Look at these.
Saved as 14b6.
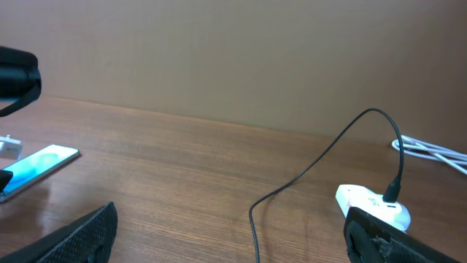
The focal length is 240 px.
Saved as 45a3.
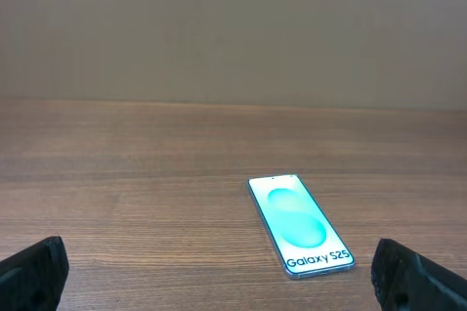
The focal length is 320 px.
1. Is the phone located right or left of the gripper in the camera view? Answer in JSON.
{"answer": "right"}
